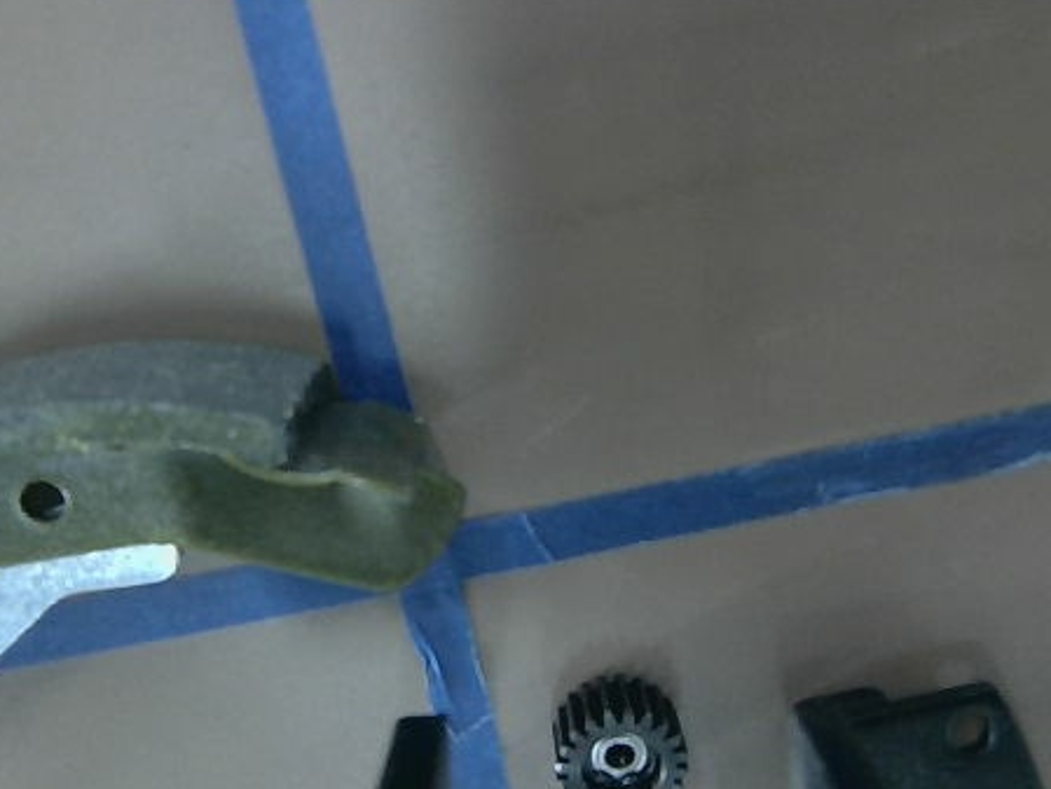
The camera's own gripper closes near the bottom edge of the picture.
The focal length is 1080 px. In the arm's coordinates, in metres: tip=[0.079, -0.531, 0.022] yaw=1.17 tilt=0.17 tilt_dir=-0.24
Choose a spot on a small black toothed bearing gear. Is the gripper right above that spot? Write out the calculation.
Small black toothed bearing gear: pixel (616, 731)
Going straight down, the gripper lands at: (599, 669)
Offset right in the picture ~ 0.003 m
Offset up in the picture ~ -0.009 m
Picture right, in the arm's axes = (cos(yaw), sin(yaw)) = (cos(1.17), sin(1.17)) = (0.390, 0.921)
Picture up, in the arm's axes = (-sin(yaw), cos(yaw)) = (-0.921, 0.390)
Move = offset right * picture right + offset up * picture up = 0.003 * (0.390, 0.921) + (-0.009) * (-0.921, 0.390) = (0.009, -0.001) m
Target = tip + move = (0.079, -0.531) + (0.009, -0.001) = (0.088, -0.532) m
Distance to move = sqrt(0.009**2 + (-0.001)**2) = 0.009 m
Lined up (within 0.02 m)? 0.009 < 0.02, so yes
